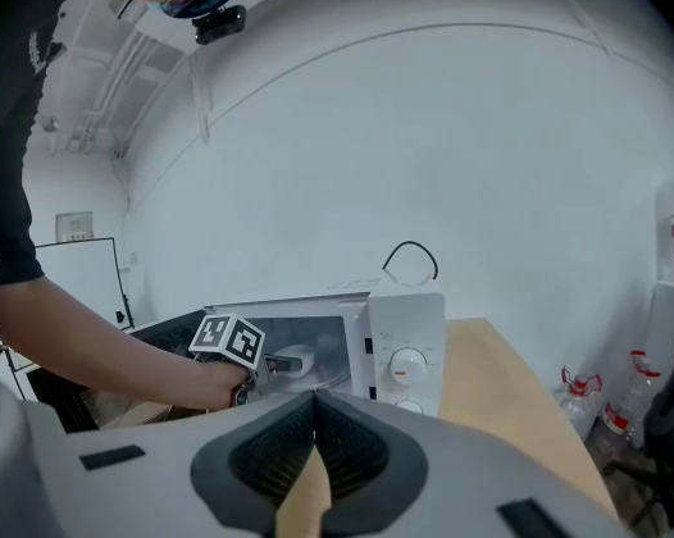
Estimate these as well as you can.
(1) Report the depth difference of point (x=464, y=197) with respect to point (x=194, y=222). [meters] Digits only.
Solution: -0.446
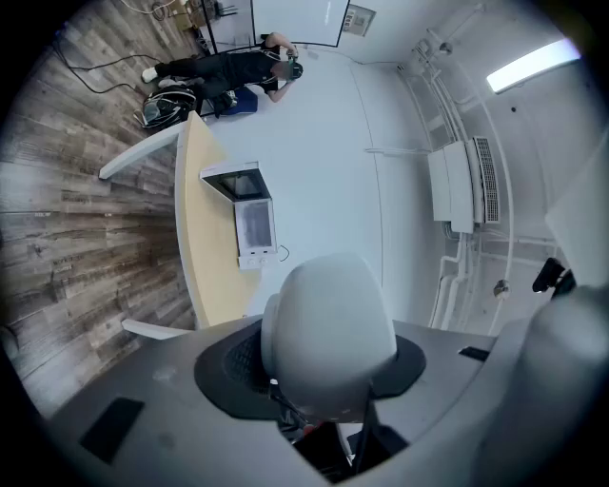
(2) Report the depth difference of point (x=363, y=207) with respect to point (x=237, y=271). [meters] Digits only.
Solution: 0.660
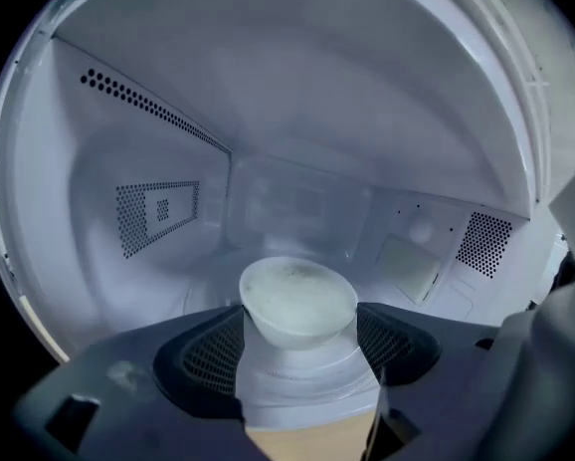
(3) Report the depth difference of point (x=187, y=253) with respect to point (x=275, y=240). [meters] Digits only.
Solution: -0.119
